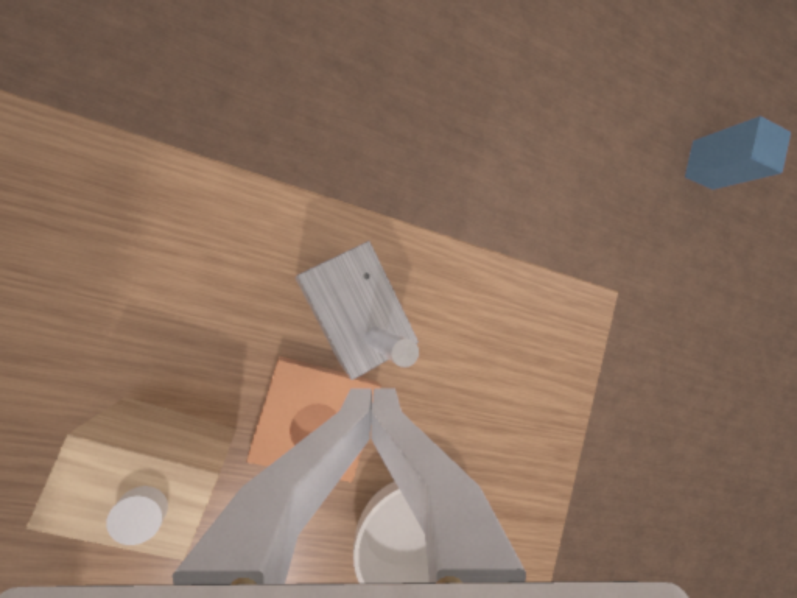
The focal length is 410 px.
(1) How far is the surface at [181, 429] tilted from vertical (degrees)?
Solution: about 0 deg
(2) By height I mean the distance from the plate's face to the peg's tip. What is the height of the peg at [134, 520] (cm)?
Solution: about 1.1 centimeters
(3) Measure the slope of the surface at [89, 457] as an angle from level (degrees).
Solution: about 0 deg
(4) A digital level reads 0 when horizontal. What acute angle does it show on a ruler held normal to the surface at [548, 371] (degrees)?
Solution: about 90 deg
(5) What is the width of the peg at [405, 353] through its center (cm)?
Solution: about 1.4 centimeters
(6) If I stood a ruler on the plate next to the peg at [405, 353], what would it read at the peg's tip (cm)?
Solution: about 6.9 centimeters
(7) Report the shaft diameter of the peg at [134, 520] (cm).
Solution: about 2.5 centimeters
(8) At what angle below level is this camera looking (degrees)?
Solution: about 75 deg
